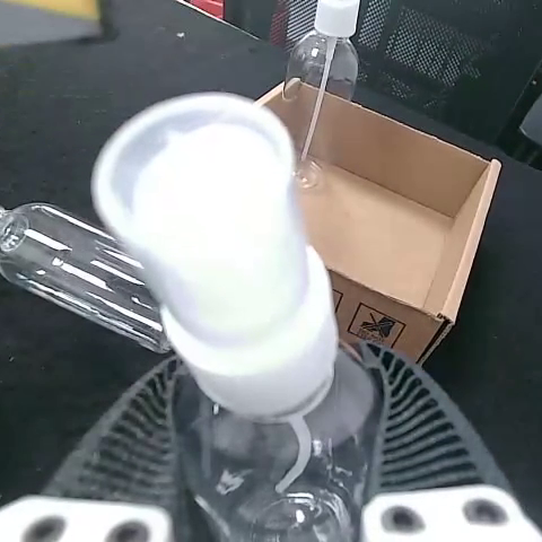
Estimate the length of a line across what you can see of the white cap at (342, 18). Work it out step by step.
Real size ≈ 2.4 cm
Opposite edges: (315, 18), (357, 18)
Apparent size = 357 - 315 = 42 px
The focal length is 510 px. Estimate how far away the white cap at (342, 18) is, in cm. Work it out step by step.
Depth = focal length * real size / apparent size = 510 * 2.4 / 42 = 29.1 cm
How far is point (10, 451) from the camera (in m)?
0.200
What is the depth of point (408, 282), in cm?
30.5
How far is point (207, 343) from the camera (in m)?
0.079
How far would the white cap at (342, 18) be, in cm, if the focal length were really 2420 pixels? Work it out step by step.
Depth = focal length * real size / apparent size = 2420 * 2.4 / 42 = 138.3 cm
